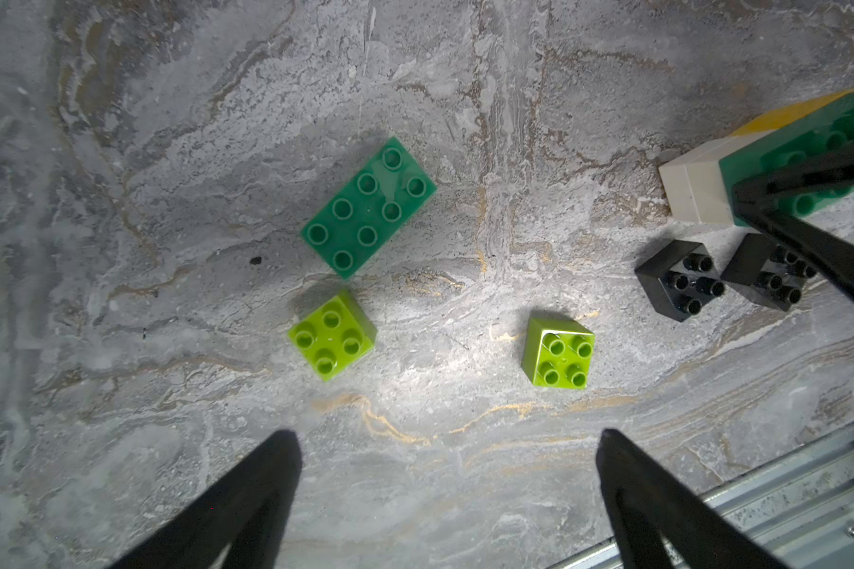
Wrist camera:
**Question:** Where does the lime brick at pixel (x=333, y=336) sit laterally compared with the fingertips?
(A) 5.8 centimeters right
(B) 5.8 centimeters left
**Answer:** B

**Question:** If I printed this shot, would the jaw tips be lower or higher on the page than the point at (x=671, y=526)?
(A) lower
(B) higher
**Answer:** B

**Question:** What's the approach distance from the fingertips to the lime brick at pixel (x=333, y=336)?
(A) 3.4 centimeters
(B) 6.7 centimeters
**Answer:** B

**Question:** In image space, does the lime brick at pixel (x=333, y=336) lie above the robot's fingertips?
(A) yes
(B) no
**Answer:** A

